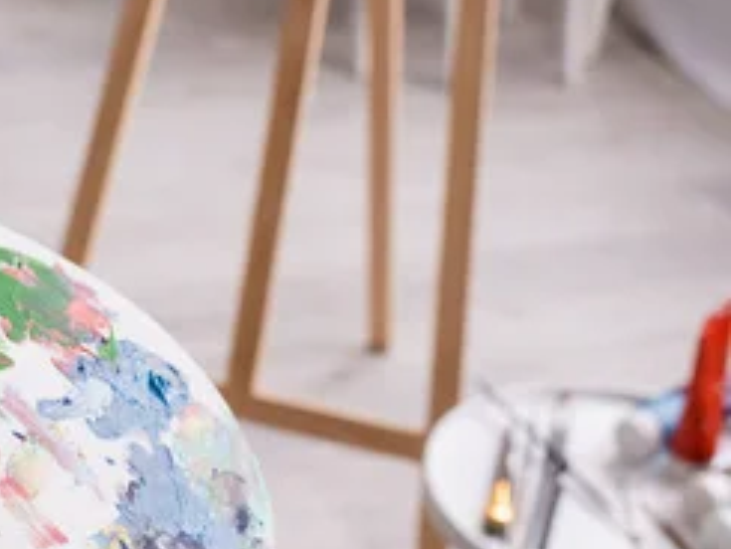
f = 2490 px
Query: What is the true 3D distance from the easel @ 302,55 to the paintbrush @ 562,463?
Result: 0.48 m.
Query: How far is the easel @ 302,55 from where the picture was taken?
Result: 2.41 m.
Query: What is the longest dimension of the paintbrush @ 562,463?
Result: 0.19 m.
